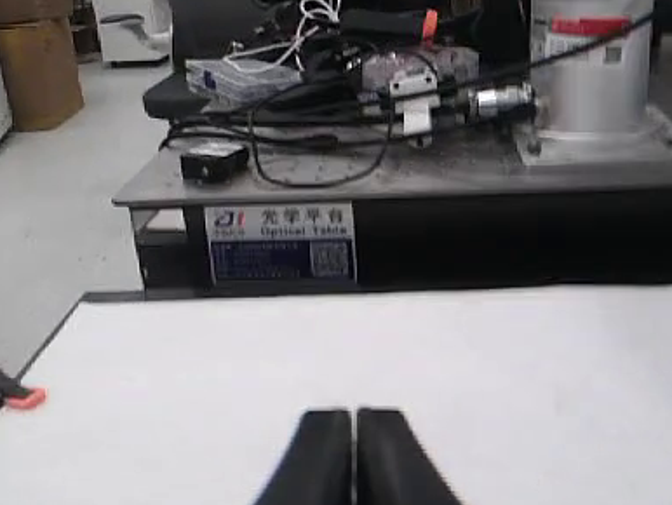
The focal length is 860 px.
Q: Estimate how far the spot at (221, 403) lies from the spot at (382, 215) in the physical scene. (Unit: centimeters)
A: 21.9 centimeters
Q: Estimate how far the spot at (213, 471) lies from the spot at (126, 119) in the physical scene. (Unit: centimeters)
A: 372.0 centimeters
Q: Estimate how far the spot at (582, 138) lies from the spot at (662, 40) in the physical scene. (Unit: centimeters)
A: 47.7 centimeters
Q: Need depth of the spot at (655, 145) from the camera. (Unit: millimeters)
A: 671 millimeters
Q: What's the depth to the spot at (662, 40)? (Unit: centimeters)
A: 107.0 centimeters
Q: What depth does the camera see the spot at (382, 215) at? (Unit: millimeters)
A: 653 millimeters
